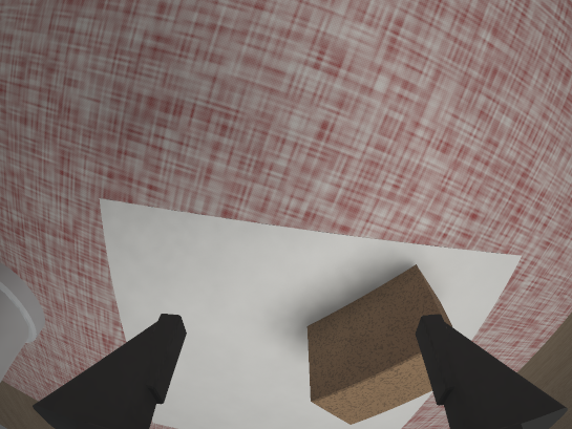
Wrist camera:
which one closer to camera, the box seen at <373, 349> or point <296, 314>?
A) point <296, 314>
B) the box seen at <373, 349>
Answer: B)
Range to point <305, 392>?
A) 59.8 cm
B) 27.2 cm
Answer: B)
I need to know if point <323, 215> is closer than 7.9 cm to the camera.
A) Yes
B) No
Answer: B)
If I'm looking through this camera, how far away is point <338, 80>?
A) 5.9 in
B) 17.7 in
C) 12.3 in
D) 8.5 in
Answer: A)
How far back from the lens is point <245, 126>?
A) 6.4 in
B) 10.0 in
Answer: A)
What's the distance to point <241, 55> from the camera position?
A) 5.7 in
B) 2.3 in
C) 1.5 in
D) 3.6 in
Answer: A)
